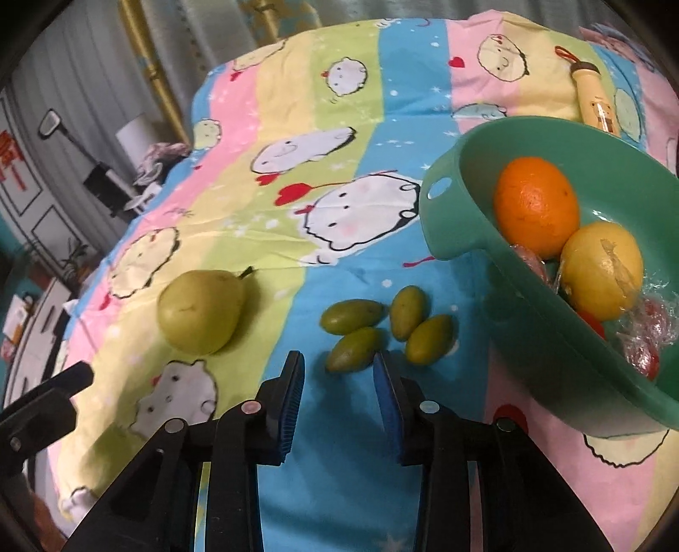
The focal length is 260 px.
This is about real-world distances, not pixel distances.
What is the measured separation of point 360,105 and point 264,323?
0.41 metres

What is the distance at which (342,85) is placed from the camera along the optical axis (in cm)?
35.8

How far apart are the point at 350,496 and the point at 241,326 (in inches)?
4.95

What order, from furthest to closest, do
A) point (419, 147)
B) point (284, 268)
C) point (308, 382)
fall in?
point (419, 147), point (284, 268), point (308, 382)

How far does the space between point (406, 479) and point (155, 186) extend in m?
0.75

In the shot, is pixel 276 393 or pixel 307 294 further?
pixel 307 294

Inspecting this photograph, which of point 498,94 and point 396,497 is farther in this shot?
point 498,94

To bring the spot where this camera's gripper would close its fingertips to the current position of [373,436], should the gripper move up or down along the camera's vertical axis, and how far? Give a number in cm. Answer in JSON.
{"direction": "down", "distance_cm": 3.0}

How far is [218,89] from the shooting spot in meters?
0.41

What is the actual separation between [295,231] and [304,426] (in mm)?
155

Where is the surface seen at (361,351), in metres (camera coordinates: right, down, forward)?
(0.012, 0.029, 0.123)

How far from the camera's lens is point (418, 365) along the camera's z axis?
0.12 metres

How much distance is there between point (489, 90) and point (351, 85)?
0.24 metres

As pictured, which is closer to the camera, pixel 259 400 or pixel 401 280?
pixel 259 400

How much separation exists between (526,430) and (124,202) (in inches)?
59.37

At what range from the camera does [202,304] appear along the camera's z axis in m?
0.14

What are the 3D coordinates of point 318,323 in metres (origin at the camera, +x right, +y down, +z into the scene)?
(-0.011, 0.020, 0.153)

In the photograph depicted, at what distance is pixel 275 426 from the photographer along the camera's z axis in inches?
2.84

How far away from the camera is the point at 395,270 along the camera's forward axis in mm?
160

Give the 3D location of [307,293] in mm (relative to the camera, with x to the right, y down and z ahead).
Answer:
(-19, 2, 169)

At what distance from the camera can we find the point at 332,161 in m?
0.29

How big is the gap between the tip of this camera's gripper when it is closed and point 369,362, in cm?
1.5

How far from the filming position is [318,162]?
29.5 cm

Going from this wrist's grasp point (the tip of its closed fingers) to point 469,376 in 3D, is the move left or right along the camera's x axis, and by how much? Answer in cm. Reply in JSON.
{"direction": "right", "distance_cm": 6.3}

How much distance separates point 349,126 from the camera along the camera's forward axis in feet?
1.25

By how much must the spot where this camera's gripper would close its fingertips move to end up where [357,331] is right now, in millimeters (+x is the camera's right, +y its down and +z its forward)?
(9, -16, 2)

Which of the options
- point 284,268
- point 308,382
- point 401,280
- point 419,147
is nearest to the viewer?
point 308,382
